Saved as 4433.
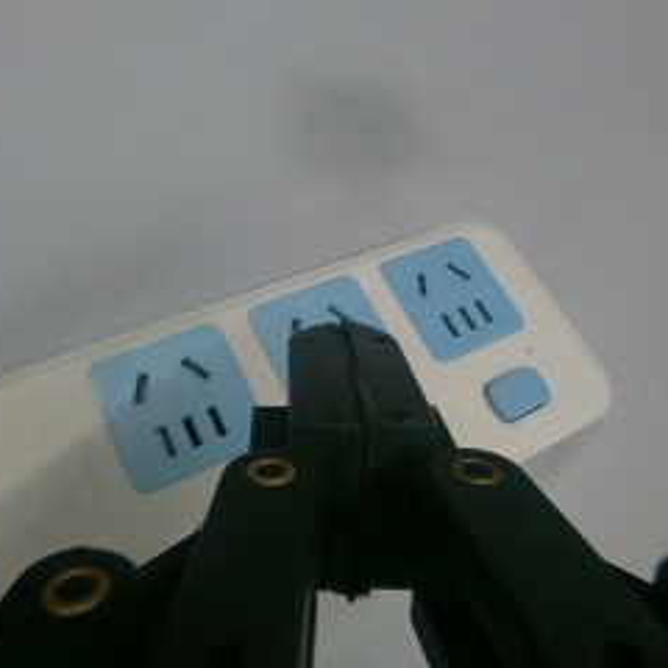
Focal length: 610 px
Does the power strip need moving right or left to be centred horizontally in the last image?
right
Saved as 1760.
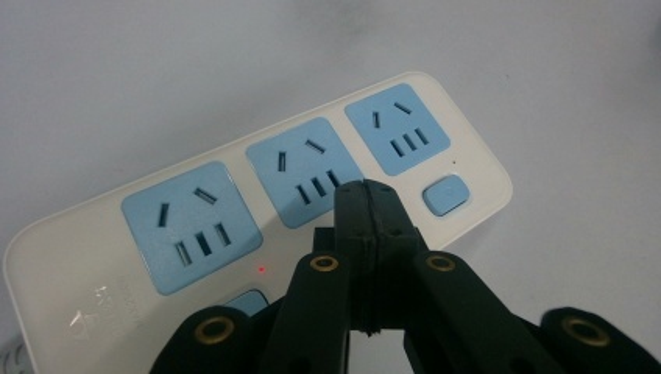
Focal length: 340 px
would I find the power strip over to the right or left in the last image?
left
